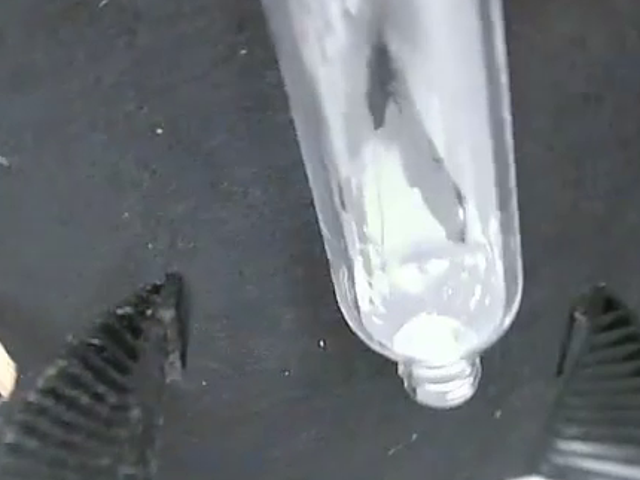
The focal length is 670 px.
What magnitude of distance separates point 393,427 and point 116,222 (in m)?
0.104

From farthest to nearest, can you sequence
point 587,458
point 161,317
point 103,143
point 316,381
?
1. point 316,381
2. point 103,143
3. point 161,317
4. point 587,458

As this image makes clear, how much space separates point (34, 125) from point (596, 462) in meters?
0.133

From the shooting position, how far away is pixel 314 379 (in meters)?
0.199

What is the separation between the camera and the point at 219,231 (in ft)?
0.570

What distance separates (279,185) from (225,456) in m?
0.092

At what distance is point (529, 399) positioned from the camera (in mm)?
210

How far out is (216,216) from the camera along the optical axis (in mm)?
172

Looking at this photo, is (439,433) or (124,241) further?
(439,433)

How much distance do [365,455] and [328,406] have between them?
0.023 metres

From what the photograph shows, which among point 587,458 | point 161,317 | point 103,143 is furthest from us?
point 103,143

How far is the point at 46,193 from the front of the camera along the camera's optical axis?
163 millimetres

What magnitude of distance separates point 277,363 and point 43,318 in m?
0.067

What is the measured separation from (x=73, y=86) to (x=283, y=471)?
133mm

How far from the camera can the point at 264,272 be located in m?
0.181

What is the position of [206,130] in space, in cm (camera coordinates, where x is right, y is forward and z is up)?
(-2.7, 16.0, 2.7)

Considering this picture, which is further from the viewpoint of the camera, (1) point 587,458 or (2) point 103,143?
(2) point 103,143

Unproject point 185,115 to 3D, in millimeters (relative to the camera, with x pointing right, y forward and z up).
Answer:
(-32, 158, 30)

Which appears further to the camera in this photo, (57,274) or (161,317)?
(57,274)

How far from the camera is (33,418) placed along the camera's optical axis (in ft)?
0.302

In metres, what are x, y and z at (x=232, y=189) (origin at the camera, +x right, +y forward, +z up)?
(-0.022, 0.169, 0.013)

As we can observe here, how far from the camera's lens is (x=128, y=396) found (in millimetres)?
101

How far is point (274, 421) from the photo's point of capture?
0.205 metres
